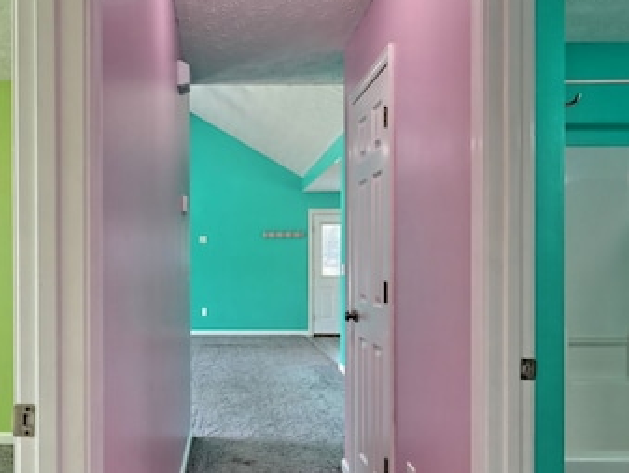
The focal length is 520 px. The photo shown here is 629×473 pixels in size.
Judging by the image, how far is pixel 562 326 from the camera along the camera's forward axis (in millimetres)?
2130

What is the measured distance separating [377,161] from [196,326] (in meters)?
6.70

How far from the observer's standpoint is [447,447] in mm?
1647

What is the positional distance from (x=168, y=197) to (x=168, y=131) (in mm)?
274

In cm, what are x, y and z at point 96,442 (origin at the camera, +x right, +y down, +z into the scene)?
(-39, 37, 85)

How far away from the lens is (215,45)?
2973 millimetres

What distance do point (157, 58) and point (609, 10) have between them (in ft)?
6.42

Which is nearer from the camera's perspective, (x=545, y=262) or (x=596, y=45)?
(x=545, y=262)

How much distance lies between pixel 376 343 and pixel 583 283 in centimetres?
119

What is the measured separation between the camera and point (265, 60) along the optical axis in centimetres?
325

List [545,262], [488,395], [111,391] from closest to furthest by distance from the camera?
[111,391]
[488,395]
[545,262]

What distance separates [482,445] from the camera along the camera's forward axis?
55.9 inches

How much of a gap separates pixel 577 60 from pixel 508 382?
80.0 inches

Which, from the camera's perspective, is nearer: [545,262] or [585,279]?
[545,262]

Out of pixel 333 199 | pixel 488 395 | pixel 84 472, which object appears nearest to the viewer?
pixel 84 472

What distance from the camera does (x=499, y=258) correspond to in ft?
4.71

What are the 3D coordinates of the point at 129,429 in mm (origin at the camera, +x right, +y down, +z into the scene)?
(-482, 501, 1265)

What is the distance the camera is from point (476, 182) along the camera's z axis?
1.49 metres

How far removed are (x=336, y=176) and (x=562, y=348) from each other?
5.45 metres

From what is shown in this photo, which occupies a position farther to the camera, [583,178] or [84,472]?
[583,178]

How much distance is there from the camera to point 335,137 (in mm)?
6007

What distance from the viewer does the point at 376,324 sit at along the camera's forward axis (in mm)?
2394

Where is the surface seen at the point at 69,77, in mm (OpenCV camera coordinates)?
(-408, -264, 822)
